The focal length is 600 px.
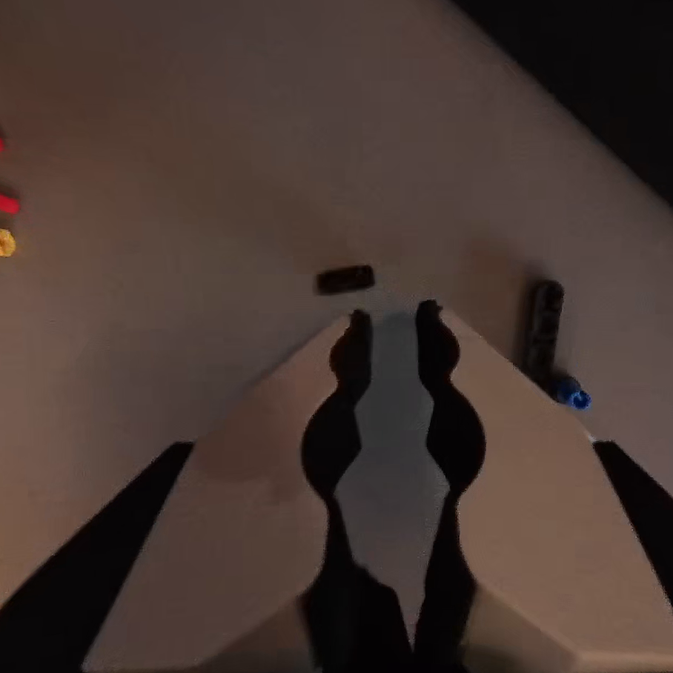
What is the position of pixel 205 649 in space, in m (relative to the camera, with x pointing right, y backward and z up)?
(-0.014, -0.064, -0.035)

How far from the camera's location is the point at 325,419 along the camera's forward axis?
0.103m

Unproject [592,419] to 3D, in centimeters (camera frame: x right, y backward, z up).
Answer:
(7.1, -15.6, -2.3)

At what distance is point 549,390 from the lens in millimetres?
154

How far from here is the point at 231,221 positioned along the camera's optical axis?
172mm

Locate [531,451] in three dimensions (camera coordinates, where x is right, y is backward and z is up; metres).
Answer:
(0.031, -0.090, -0.019)

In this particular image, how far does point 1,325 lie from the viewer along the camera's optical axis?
0.187 meters

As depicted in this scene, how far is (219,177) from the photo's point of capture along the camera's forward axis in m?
0.172

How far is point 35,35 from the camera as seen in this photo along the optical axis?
17.8cm

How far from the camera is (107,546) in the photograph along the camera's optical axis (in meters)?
0.080

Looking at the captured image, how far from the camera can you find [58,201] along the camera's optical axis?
181 mm

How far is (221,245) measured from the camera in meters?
0.173
